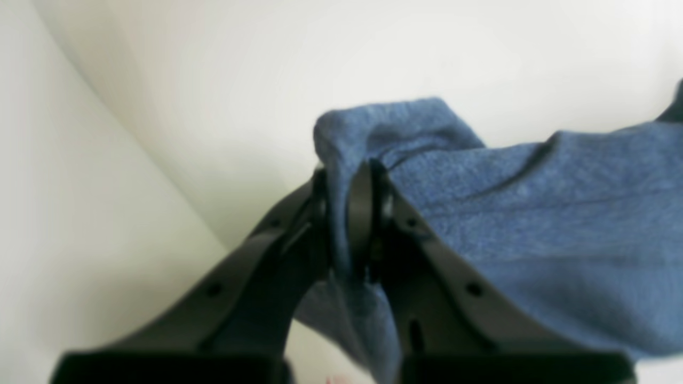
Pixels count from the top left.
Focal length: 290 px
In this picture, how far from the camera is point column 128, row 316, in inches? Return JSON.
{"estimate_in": 19.0}
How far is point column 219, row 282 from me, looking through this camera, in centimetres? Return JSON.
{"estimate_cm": 6.5}
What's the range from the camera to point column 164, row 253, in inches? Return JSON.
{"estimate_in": 22.5}
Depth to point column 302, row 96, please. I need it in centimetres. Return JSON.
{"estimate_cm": 53.5}
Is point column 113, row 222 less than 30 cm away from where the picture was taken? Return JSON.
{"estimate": false}
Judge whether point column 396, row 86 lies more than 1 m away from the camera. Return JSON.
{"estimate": false}
